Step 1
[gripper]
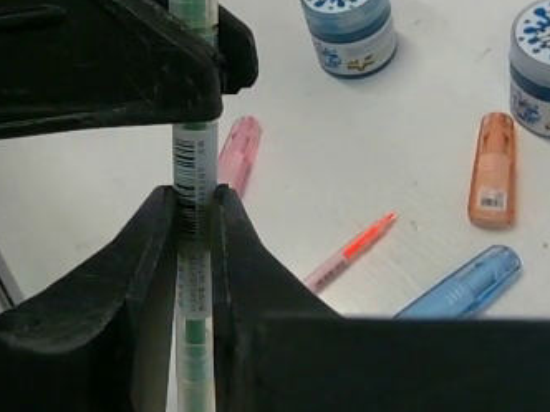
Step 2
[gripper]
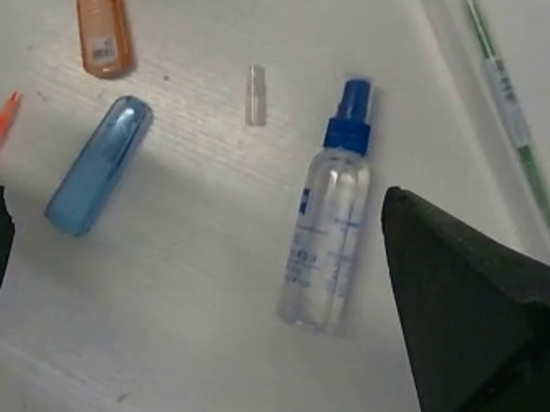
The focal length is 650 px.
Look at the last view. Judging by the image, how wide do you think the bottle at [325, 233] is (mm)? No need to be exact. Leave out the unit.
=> 32
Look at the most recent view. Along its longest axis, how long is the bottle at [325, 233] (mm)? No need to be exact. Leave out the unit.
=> 129
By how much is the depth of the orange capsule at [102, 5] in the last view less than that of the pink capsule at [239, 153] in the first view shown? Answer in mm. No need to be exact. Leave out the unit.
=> 122
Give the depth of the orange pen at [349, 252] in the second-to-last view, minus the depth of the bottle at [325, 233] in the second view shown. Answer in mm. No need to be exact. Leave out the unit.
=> 100
